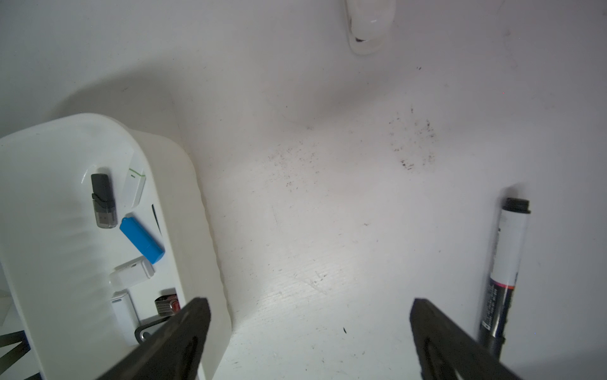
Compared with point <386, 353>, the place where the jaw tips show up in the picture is higher.
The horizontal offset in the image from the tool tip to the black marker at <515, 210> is 16.1 centimetres right.
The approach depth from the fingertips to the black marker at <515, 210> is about 7.8 centimetres.
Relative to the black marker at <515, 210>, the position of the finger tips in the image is lower.
